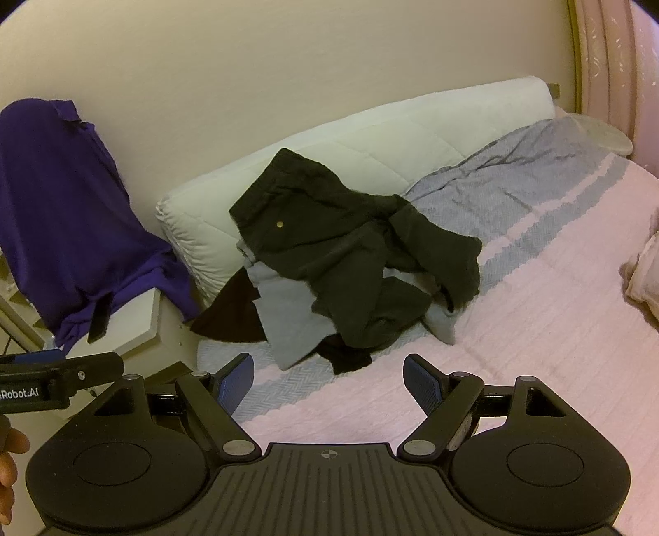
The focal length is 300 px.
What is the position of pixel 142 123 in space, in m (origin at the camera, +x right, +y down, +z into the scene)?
(-0.417, -0.386, 0.568)

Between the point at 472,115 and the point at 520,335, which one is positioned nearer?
the point at 520,335

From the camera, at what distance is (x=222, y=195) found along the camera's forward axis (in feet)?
1.999

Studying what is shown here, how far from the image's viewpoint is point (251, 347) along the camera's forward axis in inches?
23.07

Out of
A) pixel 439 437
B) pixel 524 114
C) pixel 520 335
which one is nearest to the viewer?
pixel 439 437

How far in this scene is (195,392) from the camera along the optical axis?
8.3 centimetres

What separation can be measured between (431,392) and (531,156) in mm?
945

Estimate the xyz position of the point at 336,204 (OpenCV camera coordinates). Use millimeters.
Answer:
(31, -168, 613)

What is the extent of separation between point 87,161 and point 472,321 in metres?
0.879

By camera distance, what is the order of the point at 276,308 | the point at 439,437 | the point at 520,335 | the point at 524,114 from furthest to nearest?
the point at 524,114, the point at 276,308, the point at 520,335, the point at 439,437

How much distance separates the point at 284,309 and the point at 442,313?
27.9cm

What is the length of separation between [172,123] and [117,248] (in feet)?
1.083

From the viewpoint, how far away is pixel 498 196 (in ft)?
2.145

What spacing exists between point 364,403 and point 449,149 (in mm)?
659

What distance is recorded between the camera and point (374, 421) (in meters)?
0.433

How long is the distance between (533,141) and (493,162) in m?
0.210

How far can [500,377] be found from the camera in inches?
16.42

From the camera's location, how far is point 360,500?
0.148ft

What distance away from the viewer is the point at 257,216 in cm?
61.9

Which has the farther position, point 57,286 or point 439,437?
point 57,286

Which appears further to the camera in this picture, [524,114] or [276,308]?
[524,114]

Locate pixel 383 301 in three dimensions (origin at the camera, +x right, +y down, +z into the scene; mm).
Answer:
(105, 21, 524)

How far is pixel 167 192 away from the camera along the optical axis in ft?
2.256
